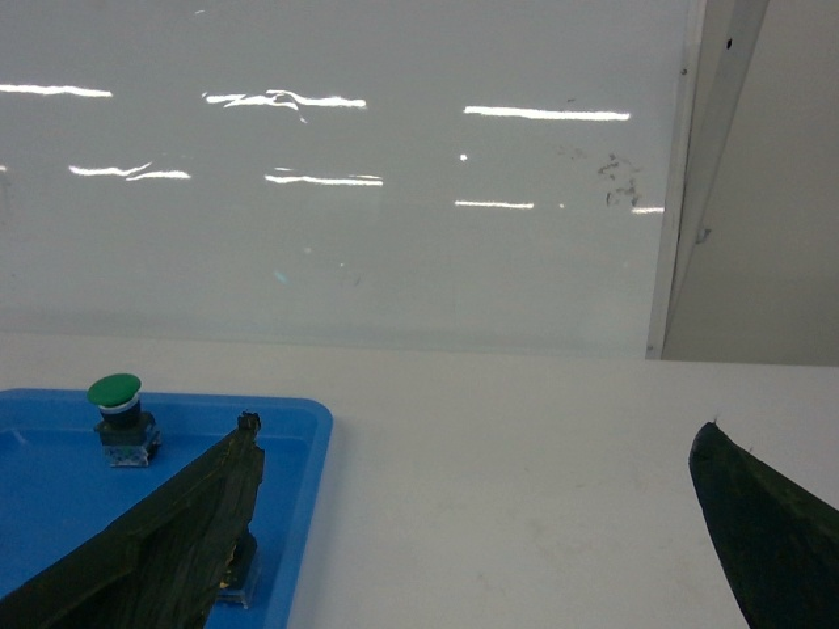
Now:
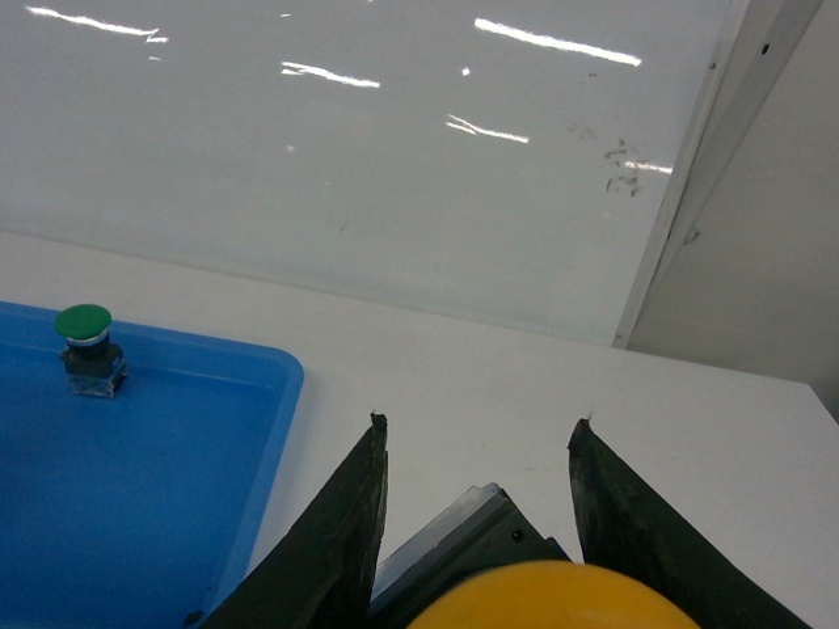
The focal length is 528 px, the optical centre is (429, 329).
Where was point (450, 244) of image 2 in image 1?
[463, 281]
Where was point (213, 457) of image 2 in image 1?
hidden
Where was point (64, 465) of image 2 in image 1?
hidden
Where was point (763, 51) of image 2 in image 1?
[728, 46]
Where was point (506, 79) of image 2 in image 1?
[489, 118]
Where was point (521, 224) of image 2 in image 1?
[529, 251]
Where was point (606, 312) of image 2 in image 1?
[632, 325]
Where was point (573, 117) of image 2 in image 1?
[559, 141]
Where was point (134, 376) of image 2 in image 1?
[167, 444]
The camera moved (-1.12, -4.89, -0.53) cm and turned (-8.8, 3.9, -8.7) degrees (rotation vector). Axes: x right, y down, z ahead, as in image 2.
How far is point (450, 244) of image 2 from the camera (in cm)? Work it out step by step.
In image 1: (463, 281)
Lens distortion: small
Without the rotation = (463, 281) rotated by (8.8, -3.9, 8.7) degrees = (441, 201)
Parallax in y = 201 − 244 = -43 px
Pixels from centre = 201 − 329 = -128 px
Depth = (focal length × move down − pixels from centre × move ahead) / parallax = (528 × (-4.89) − (-128) × (-0.53)) / (-43) = (-2581.92 − 67.84) / (-43) = -2649.76 / (-43) = 61.6 cm
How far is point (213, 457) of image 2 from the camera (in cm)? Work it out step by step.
In image 1: hidden, so can't triangulate
Depth ≈ 42.4 cm
